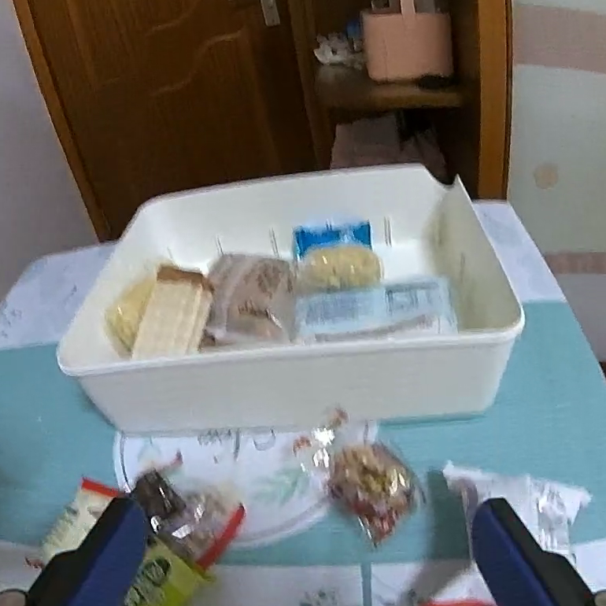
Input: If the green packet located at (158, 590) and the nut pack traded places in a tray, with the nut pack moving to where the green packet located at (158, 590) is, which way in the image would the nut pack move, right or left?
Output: Left.
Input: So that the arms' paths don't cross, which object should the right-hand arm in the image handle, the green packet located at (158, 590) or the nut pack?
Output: The nut pack.
